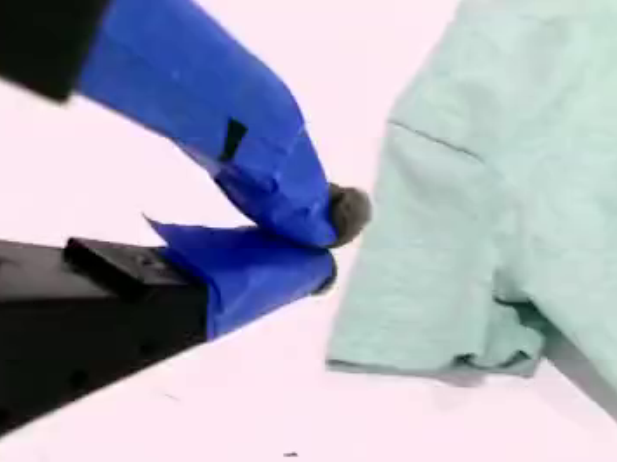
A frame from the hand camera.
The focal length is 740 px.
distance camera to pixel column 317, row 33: 32.0 cm
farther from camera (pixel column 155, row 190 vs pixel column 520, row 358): pixel column 155, row 190
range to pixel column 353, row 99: 28.6 cm
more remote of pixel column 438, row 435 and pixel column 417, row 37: pixel column 417, row 37
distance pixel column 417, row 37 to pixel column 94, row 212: 16.3 cm
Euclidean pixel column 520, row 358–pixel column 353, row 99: 13.7 cm
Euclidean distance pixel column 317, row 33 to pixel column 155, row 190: 9.8 cm
